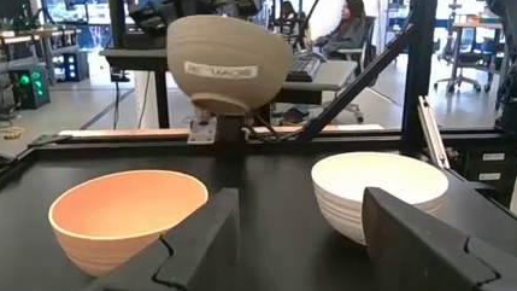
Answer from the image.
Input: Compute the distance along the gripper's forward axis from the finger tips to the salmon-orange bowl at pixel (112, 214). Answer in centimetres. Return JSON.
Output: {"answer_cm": 28.7}
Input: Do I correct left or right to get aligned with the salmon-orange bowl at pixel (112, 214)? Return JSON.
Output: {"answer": "left"}
